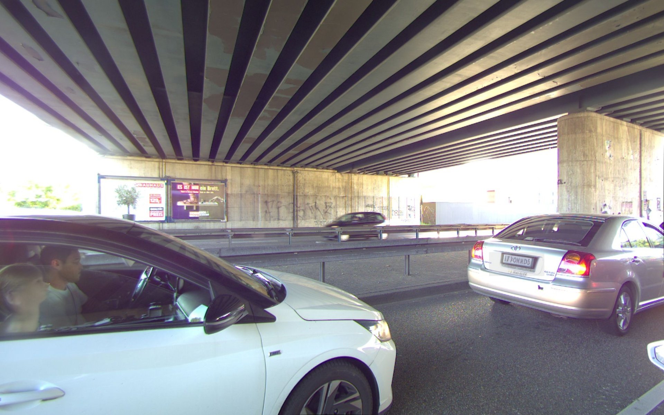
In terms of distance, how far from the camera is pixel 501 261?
4561 mm

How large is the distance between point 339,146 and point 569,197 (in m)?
13.3

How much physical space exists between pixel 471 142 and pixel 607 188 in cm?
848

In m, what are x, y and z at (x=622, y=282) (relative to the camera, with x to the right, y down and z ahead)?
(3.74, 0.91, 4.43)

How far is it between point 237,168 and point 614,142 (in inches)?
856

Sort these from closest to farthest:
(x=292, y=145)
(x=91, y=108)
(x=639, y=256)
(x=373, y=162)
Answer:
(x=639, y=256) → (x=91, y=108) → (x=292, y=145) → (x=373, y=162)

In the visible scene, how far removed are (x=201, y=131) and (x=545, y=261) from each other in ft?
52.3

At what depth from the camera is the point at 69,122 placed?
1633cm

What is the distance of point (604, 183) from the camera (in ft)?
41.5

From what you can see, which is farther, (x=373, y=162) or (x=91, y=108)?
(x=373, y=162)

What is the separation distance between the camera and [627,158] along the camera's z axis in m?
13.7

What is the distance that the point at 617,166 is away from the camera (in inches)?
521

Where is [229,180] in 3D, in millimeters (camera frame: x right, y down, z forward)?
(-7690, -2092, 25019)

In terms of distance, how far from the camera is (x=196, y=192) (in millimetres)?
23805

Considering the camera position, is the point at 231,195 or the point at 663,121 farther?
the point at 231,195

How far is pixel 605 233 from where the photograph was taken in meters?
4.34

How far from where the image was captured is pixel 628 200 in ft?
45.2

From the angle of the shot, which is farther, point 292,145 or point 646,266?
point 292,145

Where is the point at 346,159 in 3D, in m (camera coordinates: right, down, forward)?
(0.95, -3.76, 26.53)

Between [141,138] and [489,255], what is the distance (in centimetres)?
1876

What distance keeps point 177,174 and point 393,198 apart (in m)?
19.1

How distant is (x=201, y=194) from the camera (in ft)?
78.6

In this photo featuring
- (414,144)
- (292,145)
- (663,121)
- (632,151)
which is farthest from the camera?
(414,144)
